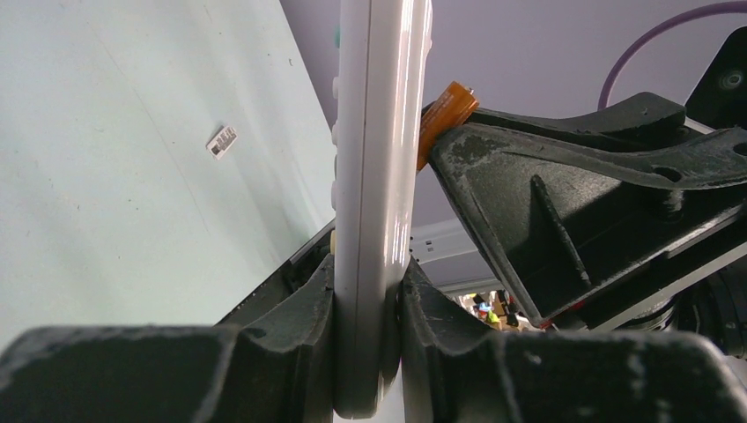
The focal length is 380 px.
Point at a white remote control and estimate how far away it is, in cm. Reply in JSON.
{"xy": [385, 25], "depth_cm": 8.0}
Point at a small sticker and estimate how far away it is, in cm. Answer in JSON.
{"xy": [224, 138], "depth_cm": 53.6}
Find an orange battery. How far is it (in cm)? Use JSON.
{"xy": [457, 103], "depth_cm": 10.5}
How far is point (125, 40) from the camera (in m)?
0.428
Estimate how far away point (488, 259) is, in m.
0.133
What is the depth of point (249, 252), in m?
0.529
